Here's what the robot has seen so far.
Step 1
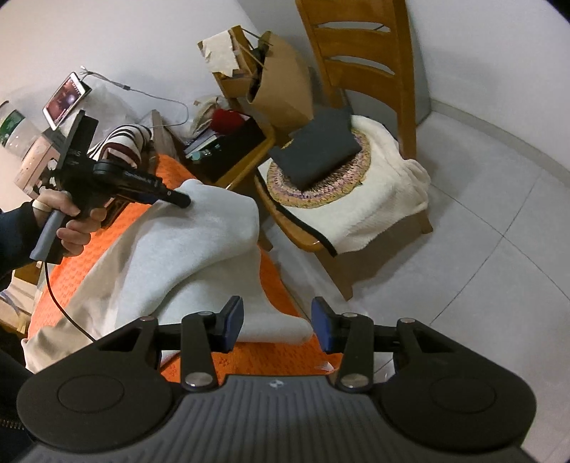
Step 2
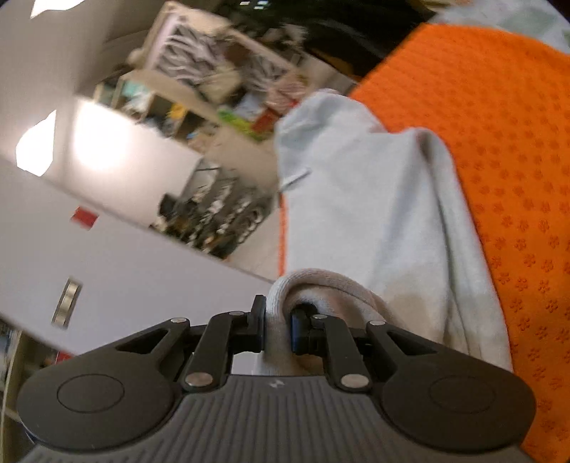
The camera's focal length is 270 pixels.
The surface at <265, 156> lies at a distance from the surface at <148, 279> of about 175 centimeters.
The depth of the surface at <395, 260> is 24 centimeters.
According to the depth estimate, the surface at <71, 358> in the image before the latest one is 5 centimeters from the camera.
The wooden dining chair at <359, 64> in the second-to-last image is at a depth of 61 centimeters.
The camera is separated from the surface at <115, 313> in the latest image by 120 centimeters.
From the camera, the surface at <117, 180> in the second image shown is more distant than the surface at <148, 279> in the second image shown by 141 centimeters.
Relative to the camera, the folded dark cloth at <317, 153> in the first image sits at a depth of 73 centimeters.
